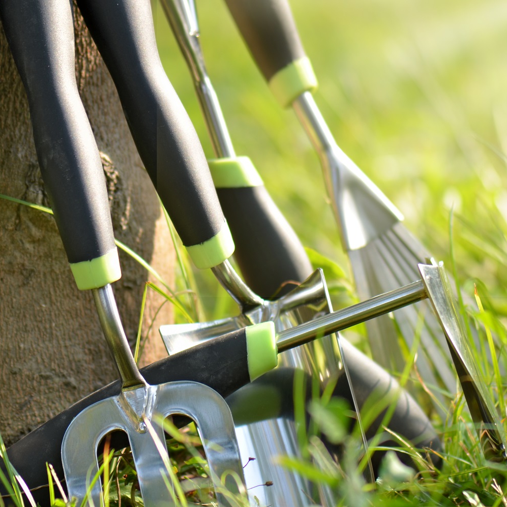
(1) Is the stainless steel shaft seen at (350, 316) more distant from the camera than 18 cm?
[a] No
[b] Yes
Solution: [b] Yes
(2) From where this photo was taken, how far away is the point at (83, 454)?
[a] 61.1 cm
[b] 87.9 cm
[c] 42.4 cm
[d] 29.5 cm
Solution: [c] 42.4 cm
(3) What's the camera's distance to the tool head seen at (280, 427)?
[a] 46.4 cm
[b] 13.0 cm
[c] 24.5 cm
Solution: [a] 46.4 cm
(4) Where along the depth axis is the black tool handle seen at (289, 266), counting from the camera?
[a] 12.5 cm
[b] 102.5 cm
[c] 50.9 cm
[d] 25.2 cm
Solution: [c] 50.9 cm
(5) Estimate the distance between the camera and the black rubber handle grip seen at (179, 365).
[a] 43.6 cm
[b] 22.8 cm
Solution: [a] 43.6 cm
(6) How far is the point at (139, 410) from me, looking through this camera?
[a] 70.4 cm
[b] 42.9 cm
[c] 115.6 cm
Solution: [b] 42.9 cm
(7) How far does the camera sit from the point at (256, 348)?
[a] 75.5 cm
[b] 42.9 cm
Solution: [b] 42.9 cm
